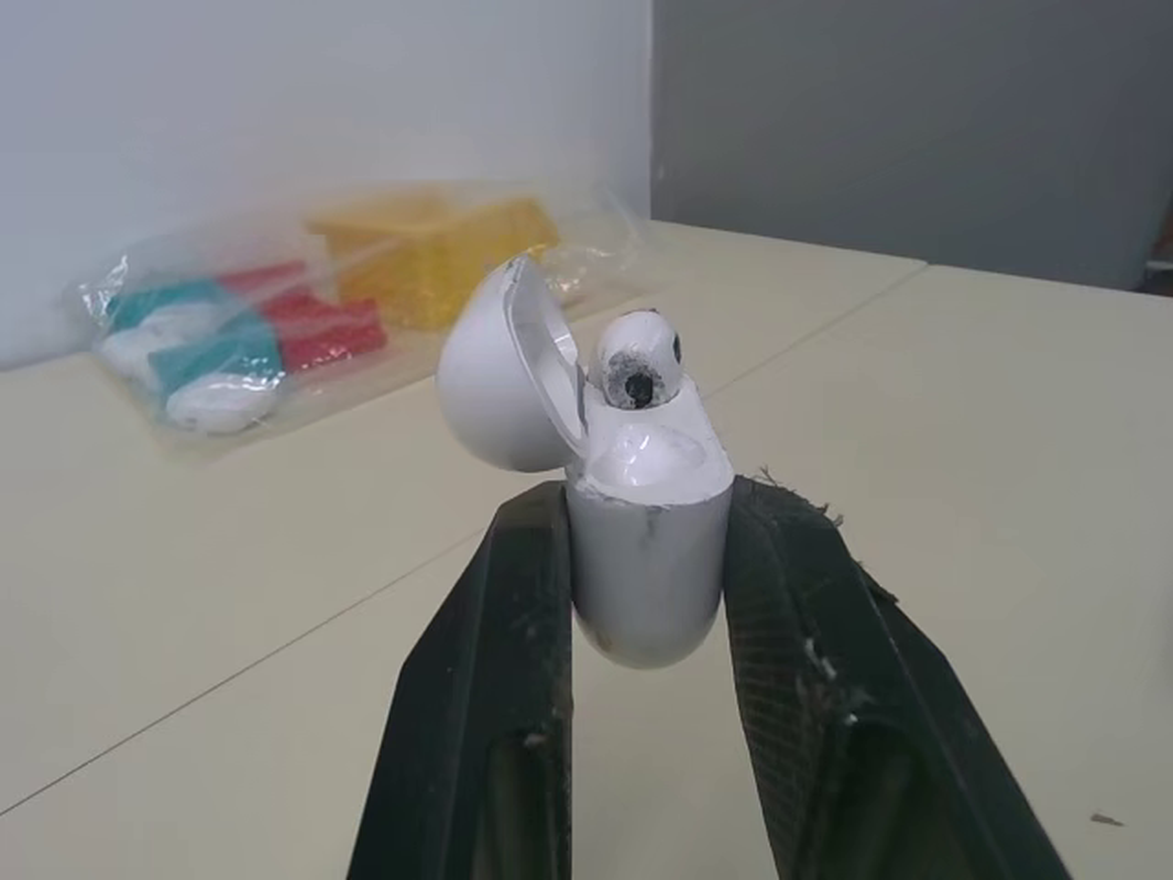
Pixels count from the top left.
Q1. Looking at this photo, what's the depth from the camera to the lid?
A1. 7.9 cm

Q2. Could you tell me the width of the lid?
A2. 1.7 cm

